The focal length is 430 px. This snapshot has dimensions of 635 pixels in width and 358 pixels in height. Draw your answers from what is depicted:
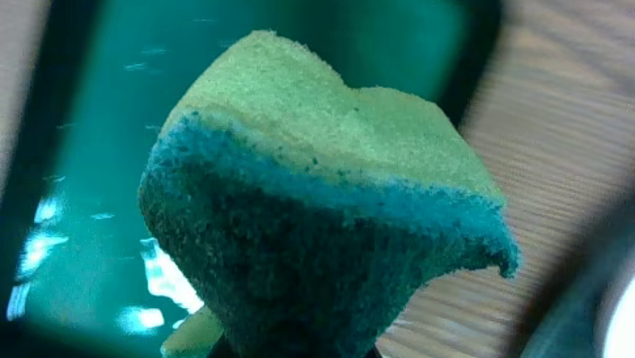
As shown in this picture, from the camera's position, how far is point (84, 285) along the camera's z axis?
0.765ft

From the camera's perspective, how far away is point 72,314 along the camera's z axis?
9.30 inches

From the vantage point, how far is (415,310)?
25.1 cm

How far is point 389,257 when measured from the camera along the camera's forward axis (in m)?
0.063

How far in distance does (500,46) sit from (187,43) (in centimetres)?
16.0

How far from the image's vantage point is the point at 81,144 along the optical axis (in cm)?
21.6

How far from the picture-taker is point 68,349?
0.238m

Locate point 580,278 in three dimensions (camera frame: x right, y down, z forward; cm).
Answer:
(14.5, 5.5, 24.5)

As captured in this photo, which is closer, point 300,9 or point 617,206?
point 300,9

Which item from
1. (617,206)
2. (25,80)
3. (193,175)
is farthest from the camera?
(617,206)

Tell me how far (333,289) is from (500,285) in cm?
21.9

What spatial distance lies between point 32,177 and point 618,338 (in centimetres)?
32.0

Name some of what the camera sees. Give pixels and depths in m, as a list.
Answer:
- green-and-yellow sponge [317, 224]: 0.060 m

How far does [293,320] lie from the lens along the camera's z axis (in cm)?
6.2

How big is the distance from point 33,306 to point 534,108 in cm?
29.7

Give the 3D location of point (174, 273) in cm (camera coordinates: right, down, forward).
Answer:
(-8.0, 5.2, 23.5)

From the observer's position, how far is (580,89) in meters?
0.228

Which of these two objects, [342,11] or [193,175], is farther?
[342,11]
